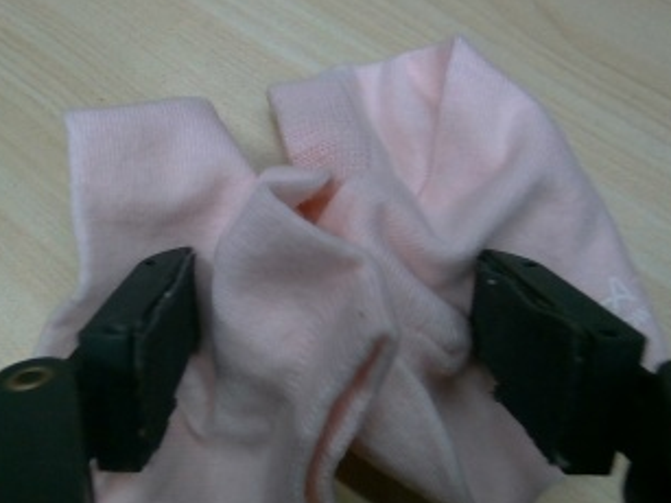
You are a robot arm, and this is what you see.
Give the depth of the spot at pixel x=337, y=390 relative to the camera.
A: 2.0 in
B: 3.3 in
B
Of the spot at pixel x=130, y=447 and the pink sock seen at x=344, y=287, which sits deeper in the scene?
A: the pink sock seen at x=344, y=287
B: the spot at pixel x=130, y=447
A
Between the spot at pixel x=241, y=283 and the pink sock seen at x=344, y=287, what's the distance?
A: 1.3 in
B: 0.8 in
B
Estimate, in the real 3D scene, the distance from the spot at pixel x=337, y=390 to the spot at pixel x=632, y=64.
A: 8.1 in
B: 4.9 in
B
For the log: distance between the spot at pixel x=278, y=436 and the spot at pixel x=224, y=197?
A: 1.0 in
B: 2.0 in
B
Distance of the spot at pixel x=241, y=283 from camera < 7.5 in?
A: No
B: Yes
B
